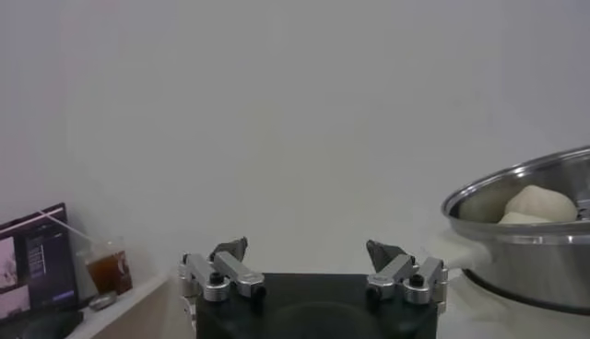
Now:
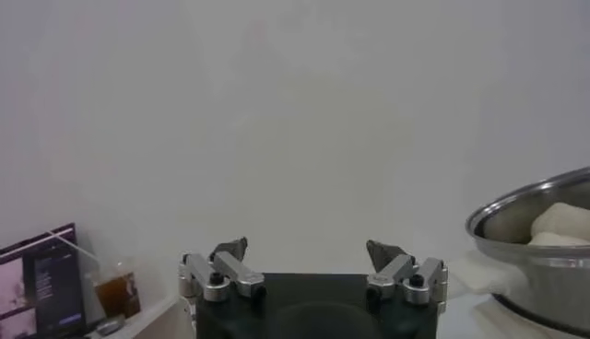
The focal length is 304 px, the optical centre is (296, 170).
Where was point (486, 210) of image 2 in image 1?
[462, 193]
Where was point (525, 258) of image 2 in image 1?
[493, 236]
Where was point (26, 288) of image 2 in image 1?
[18, 266]
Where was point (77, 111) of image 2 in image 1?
[64, 91]
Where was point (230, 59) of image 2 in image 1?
[219, 39]
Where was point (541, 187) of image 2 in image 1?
[515, 171]
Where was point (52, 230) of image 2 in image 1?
[42, 210]
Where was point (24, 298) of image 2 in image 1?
[16, 275]
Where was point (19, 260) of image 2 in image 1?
[11, 238]
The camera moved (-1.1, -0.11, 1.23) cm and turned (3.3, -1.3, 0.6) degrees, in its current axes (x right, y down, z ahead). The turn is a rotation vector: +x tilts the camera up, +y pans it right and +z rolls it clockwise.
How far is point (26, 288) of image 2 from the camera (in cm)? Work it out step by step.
Same point in image 1: (18, 266)
Lens distortion: small
Corrected for the turn = (18, 266) rotated by (-3.3, 1.3, -0.6) degrees = (26, 286)
Parallax in y = 286 - 288 = -2 px, too small to triangulate
Depth ≈ 72.4 cm
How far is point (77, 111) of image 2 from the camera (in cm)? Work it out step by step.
Same point in image 1: (64, 91)
Lens distortion: small
Corrected for the turn = (64, 91) rotated by (-3.3, 1.3, -0.6) degrees = (77, 113)
Parallax in y = 113 - 111 = 2 px, too small to triangulate
Depth ≈ 74.8 cm
